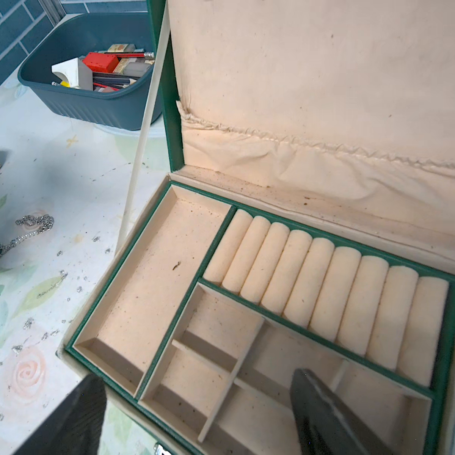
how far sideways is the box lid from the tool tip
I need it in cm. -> 11.5 centimetres to the right
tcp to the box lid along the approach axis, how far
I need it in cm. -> Approximately 11.6 centimetres
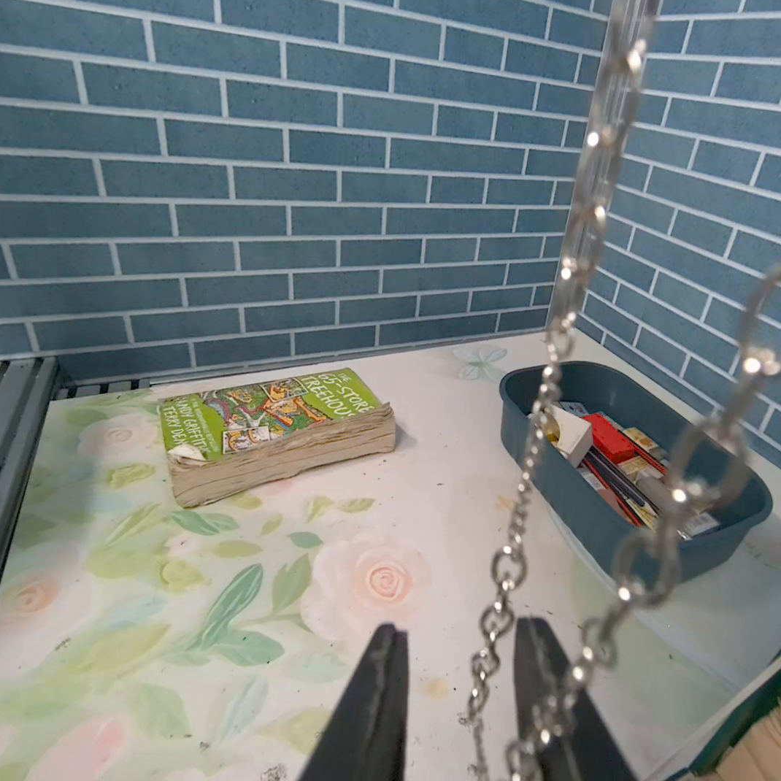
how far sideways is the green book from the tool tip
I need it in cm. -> 18.6 centimetres to the left
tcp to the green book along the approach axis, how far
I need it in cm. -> Approximately 30.3 centimetres
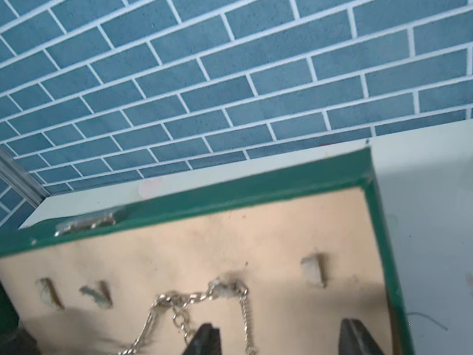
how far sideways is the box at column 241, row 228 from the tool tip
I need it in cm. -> 1.4 centimetres to the left
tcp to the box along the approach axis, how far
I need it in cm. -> Approximately 4.4 centimetres
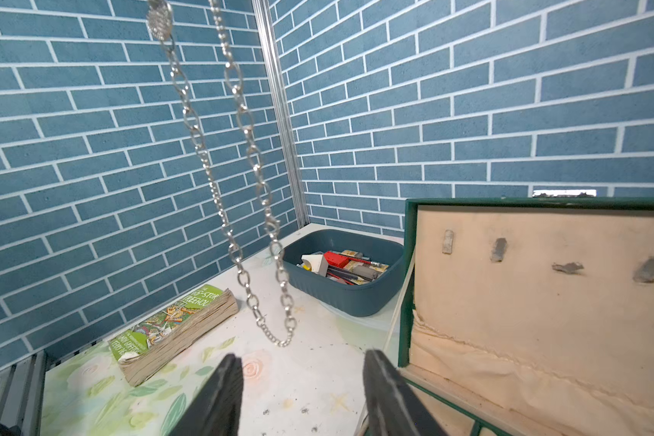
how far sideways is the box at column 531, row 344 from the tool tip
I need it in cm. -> 19.3 centimetres to the right
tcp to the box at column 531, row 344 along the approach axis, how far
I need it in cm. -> Approximately 8.4 centimetres
